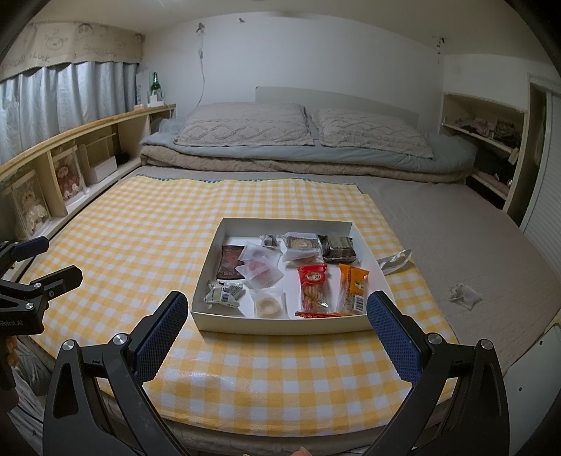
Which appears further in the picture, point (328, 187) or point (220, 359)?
point (328, 187)

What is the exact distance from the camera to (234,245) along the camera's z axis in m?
0.456

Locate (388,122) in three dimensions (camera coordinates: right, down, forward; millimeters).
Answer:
(675, -645, 1043)

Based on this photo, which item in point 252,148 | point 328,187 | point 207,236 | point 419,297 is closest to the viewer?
point 419,297

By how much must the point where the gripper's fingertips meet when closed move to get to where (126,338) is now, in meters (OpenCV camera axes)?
(-0.061, 0.007, -0.066)

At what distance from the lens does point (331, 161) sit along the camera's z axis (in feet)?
3.083

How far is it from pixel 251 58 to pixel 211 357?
4.871 feet

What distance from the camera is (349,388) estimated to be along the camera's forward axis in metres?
0.213

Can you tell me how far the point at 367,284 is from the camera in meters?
0.389

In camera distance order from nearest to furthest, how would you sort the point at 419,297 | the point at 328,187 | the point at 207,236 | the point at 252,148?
1. the point at 419,297
2. the point at 207,236
3. the point at 328,187
4. the point at 252,148

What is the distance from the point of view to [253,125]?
0.996 m

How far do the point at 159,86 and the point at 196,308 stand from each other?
1488 millimetres

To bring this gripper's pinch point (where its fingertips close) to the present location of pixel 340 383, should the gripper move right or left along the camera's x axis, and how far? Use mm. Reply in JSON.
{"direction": "right", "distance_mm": 84}

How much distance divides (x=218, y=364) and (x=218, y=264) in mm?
213

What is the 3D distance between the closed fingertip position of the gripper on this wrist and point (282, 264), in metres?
0.310

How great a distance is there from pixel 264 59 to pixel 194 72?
468 millimetres

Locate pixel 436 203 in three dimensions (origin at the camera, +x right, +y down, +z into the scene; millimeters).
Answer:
(710, -118, 754)

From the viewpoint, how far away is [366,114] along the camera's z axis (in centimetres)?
108.4

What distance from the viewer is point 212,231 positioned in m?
0.531

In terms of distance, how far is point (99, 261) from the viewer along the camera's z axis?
1.237 ft

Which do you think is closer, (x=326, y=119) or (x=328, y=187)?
(x=328, y=187)

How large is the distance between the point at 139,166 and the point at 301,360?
1.139 metres

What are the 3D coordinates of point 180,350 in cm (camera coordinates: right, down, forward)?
(-13.8, 17.3, 25.4)

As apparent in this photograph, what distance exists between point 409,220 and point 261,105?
39.73 inches

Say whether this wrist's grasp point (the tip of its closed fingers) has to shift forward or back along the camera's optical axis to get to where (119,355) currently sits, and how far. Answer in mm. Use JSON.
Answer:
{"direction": "back", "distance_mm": 76}

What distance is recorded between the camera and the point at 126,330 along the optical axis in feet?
0.851

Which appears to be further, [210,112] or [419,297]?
[210,112]
